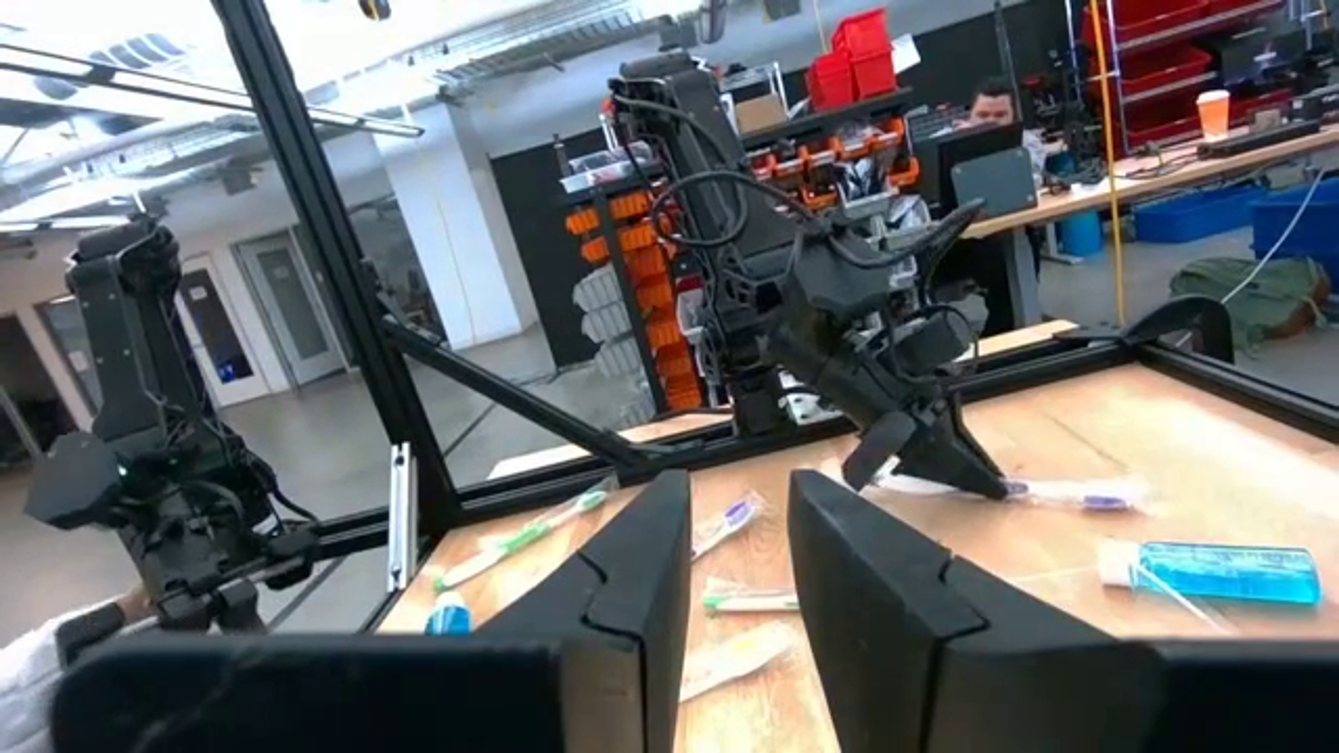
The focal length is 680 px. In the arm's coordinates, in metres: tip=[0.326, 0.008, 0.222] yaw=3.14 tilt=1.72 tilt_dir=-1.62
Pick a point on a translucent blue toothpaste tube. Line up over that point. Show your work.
Translucent blue toothpaste tube: pixel (1262, 574)
Going straight down, the gripper lands: below the image
Error right in the image: about 0.238 m
Error up in the image: about 0.199 m
Image right, in the arm's axes = (cos(yaw), sin(yaw)) = (cos(3.14), sin(3.14)) = (-1.000, 0.002)
Image up, in the arm's axes = (-sin(yaw), cos(yaw)) = (-0.002, -1.000)
Move = error right * image right + error up * image up = 0.238 * (-1.000, 0.002) + 0.199 * (-0.002, -1.000) = (-0.238, -0.199) m
Goal = tip + move = (0.326, 0.008) + (-0.238, -0.199) = (0.088, -0.191) m
Distance to move = sqrt((-0.238)^2 + (-0.199)^2) = 0.310 m
Lined up already (within 0.02 m)? 0.310 >= 0.02, so no
